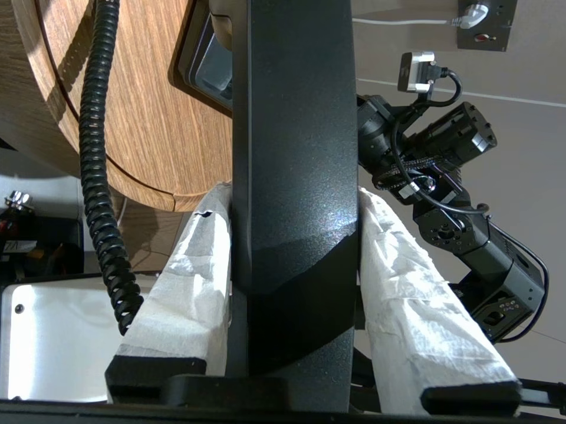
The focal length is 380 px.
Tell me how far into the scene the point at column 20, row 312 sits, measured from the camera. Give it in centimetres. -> 38.8
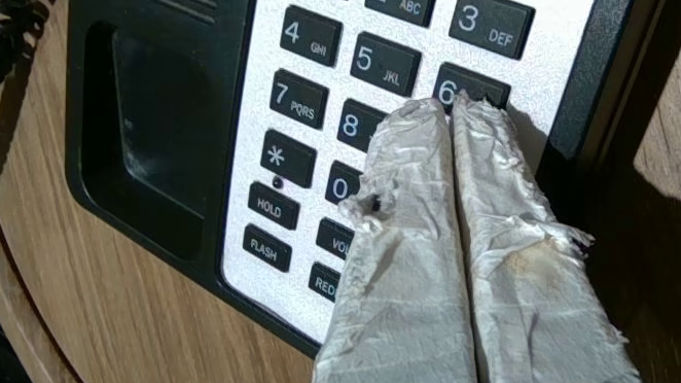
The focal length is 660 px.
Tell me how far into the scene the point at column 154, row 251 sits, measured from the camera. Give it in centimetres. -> 20.3
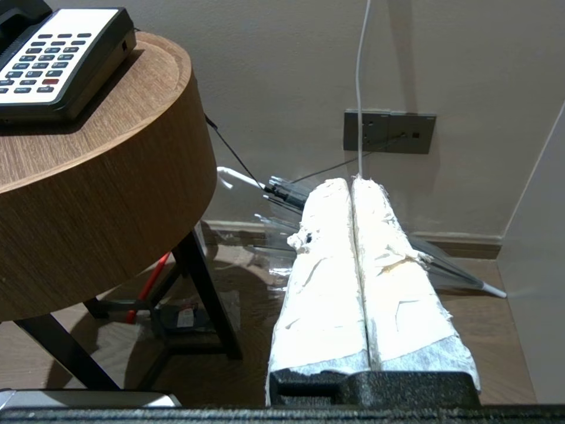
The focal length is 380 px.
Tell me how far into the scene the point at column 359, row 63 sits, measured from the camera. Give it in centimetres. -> 64.4
